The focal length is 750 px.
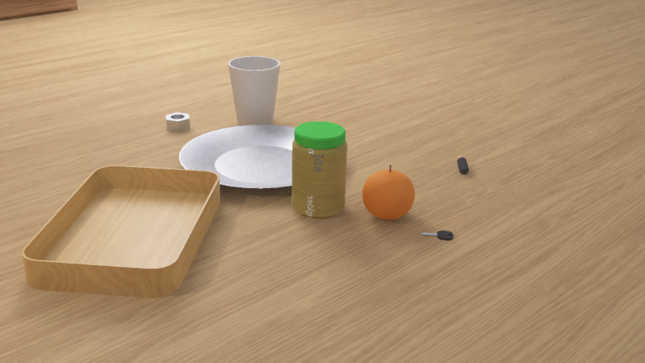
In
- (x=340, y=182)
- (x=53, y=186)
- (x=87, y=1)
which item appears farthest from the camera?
(x=87, y=1)

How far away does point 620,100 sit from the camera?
1471mm

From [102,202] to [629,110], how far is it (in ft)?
3.230

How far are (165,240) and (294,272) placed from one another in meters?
0.173

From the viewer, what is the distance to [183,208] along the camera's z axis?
3.265 ft

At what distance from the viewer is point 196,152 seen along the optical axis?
114.3 cm

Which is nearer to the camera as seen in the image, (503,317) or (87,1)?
(503,317)

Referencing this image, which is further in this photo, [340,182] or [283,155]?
[283,155]

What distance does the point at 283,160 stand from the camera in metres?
1.149

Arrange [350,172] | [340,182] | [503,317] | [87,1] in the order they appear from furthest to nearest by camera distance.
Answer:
1. [87,1]
2. [350,172]
3. [340,182]
4. [503,317]

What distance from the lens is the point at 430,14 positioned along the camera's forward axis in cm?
214.5

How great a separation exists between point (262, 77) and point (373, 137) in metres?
0.211

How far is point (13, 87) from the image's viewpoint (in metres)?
1.450

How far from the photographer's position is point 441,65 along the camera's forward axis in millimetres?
1664

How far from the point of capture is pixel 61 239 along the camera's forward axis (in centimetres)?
91.2

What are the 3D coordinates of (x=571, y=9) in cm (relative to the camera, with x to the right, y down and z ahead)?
(75.7, -52.5, 226.9)

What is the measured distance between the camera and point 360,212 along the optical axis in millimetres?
1005

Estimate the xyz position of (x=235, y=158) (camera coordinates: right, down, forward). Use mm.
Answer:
(-134, -36, 1152)

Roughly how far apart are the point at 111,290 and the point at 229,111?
1.983 feet

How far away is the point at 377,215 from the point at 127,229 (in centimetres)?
31.9

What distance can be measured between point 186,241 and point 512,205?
459mm

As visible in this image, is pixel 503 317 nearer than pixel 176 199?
Yes

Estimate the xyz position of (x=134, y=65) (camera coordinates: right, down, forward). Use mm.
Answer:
(-403, -249, 1604)
